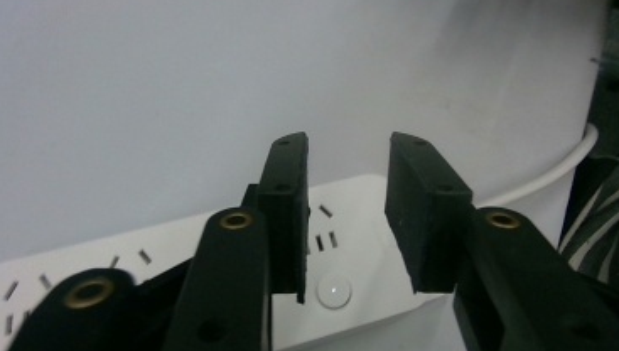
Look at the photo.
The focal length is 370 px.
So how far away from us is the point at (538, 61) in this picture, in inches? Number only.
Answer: 10.1
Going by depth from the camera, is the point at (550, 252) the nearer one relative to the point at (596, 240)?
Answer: Yes
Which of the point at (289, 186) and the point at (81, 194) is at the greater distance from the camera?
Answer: point at (81, 194)
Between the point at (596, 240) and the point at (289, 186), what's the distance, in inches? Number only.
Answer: 10.3
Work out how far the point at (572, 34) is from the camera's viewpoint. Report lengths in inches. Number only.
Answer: 10.5
